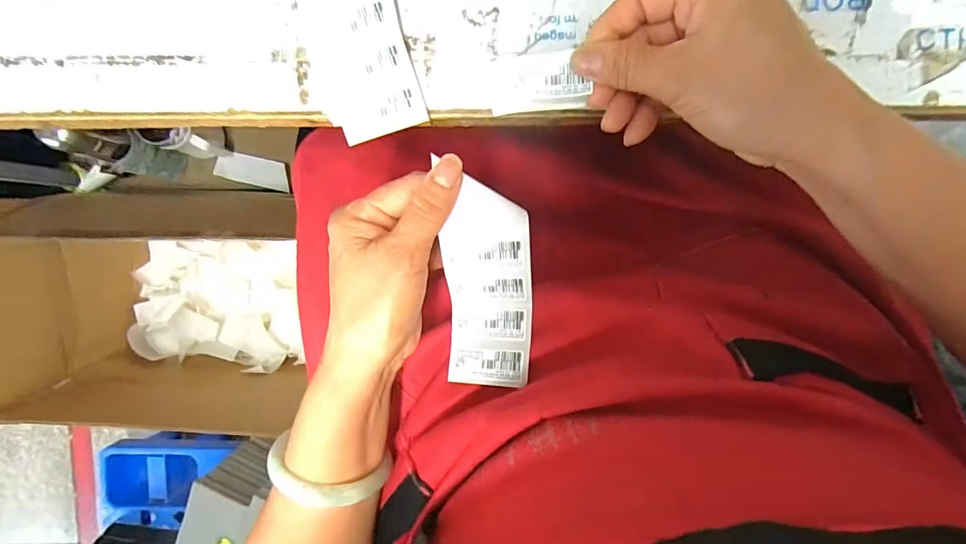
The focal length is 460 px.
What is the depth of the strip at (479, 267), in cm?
27.3
